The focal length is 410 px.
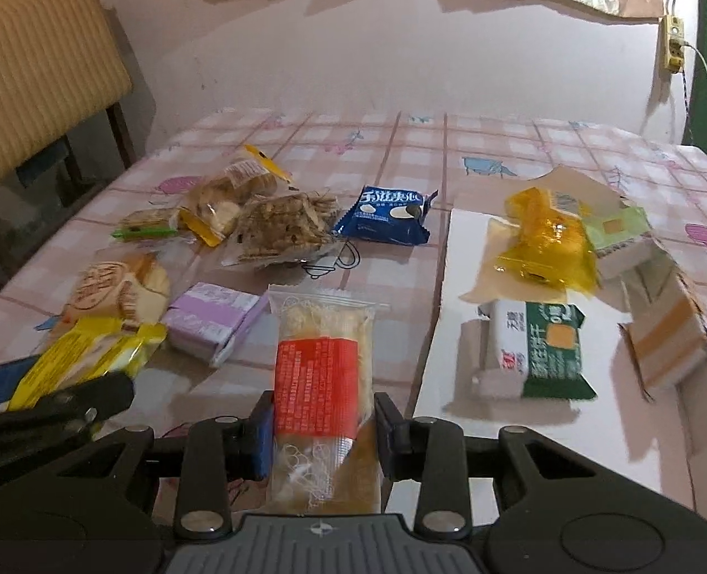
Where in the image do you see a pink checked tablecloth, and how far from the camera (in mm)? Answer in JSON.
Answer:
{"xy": [542, 150], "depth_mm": 451}

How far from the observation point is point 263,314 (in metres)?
0.27

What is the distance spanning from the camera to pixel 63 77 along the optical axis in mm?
694

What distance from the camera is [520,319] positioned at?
209mm

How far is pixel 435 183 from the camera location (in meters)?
0.39

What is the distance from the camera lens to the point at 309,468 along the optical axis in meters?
0.11

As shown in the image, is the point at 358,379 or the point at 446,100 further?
the point at 446,100

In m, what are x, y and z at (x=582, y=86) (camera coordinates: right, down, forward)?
(0.612, -0.530, 0.866)

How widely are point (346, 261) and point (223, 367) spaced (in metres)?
0.12

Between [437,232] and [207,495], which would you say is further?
[437,232]

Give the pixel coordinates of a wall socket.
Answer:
(673, 42)

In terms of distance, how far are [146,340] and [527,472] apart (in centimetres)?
16.6

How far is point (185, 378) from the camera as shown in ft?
0.75

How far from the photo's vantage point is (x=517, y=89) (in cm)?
92.0

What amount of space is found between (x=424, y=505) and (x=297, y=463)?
0.06 metres

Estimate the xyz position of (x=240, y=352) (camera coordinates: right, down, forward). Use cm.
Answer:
(-6.9, 4.0, 24.2)

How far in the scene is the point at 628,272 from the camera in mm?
269

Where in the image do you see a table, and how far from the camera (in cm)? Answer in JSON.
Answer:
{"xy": [460, 138], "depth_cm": 47.5}

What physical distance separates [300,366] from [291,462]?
0.03 metres

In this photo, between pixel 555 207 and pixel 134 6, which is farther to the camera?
pixel 134 6
